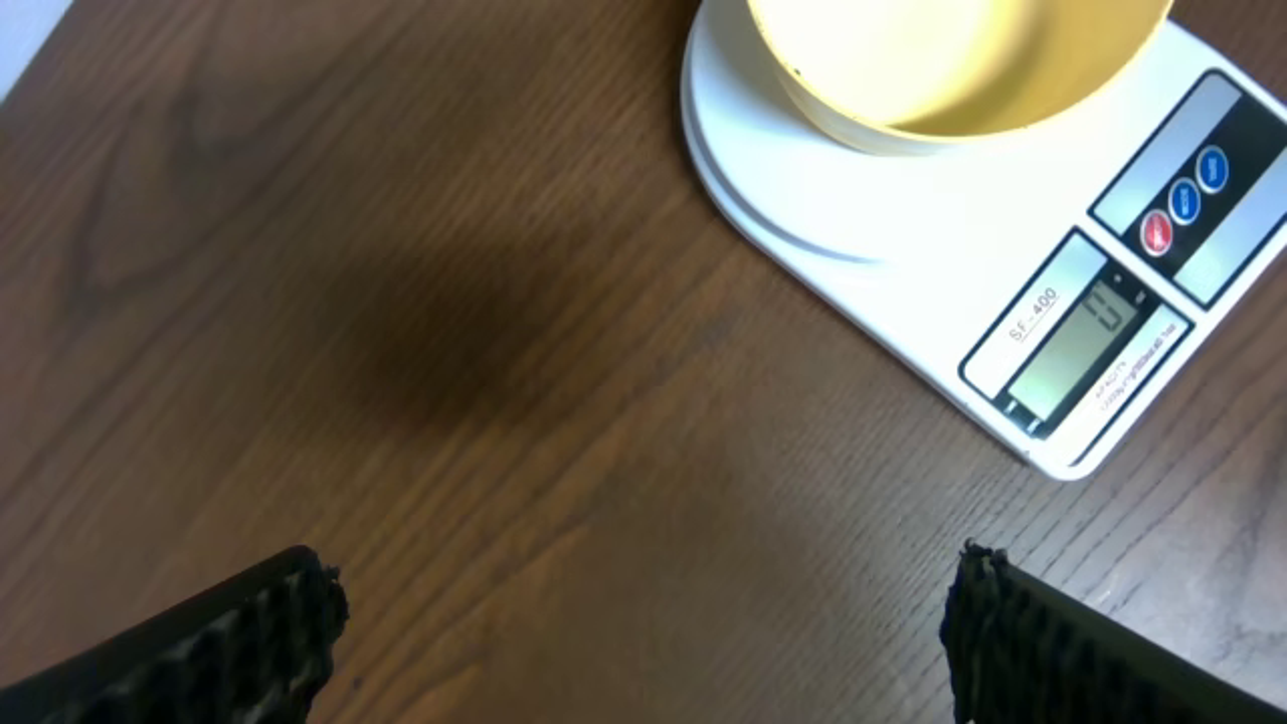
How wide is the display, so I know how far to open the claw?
It's about 0.017 metres across.
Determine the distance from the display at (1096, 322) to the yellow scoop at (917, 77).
Roughly 0.109 metres in a straight line.
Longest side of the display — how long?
Around 0.052 metres long.
